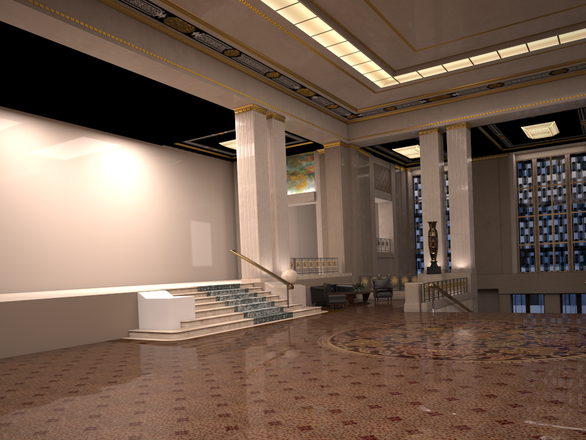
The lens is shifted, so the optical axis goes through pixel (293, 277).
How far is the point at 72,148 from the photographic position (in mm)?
16410

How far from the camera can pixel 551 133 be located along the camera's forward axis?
20179 millimetres

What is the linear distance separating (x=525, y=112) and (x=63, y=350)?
52.8 feet

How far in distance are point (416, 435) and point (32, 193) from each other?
48.7 ft

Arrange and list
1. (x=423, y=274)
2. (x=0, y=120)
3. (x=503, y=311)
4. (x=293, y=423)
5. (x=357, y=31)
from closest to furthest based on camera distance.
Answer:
(x=293, y=423) < (x=357, y=31) < (x=0, y=120) < (x=423, y=274) < (x=503, y=311)

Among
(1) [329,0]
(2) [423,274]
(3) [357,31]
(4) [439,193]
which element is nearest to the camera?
(1) [329,0]

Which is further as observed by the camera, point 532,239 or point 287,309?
point 532,239

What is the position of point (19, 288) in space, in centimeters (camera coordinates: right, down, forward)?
(-804, 31, 1480)

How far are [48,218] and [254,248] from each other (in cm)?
646

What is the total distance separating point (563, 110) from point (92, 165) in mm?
16124

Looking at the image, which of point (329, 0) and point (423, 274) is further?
point (423, 274)

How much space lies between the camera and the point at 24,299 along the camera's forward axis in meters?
9.38

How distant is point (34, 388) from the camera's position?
20.1 ft

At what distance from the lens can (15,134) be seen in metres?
14.8

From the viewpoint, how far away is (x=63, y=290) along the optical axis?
15970 millimetres

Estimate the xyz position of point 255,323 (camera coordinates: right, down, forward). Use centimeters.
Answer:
(-93, 114, 1248)

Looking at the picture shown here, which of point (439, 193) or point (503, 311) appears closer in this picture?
point (439, 193)

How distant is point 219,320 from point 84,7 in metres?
7.16

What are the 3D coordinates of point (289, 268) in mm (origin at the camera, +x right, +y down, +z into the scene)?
(-124, -316, 16747)

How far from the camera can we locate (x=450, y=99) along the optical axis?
18.2 m

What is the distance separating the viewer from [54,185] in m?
15.8

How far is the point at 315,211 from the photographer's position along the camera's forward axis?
2972 centimetres

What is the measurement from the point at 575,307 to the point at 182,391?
21.8 m
